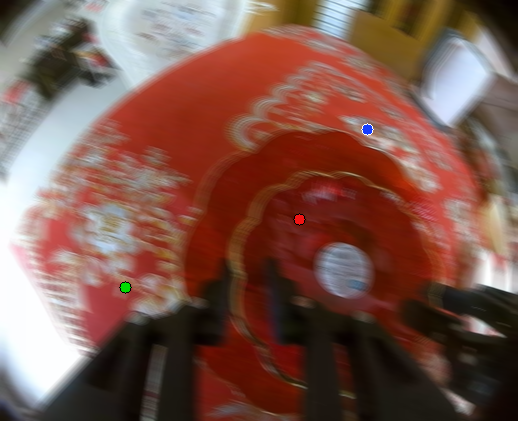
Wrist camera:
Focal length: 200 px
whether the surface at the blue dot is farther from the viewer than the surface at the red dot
Yes.
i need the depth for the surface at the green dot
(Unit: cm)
Approx. 13.1 centimetres.
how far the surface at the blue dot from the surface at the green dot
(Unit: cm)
Approx. 32.1 centimetres.
